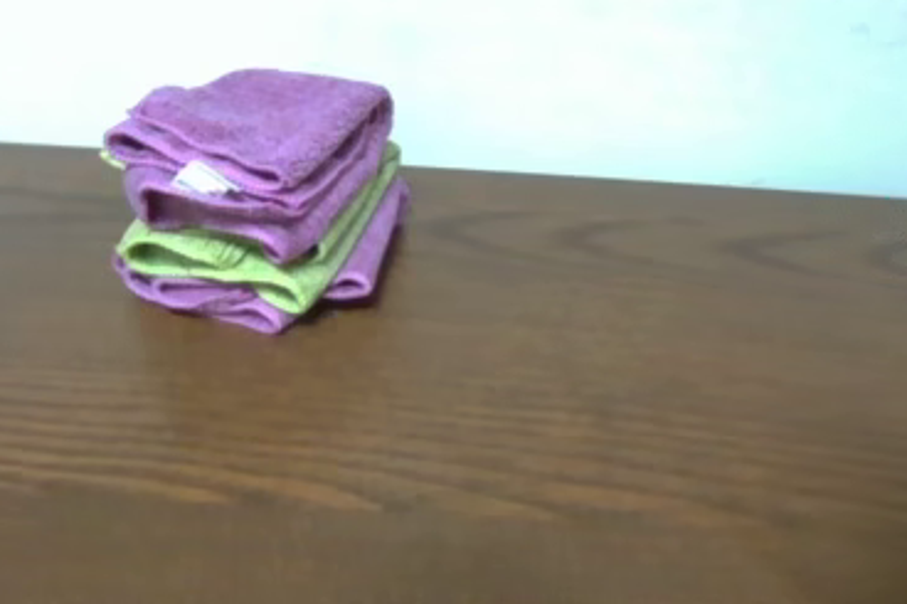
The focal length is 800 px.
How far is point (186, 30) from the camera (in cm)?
55.4
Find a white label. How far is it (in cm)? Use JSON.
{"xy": [195, 181], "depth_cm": 35.6}
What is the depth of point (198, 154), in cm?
36.0
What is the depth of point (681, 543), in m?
0.32
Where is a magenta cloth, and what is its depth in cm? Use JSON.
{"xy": [284, 126], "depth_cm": 39.8}
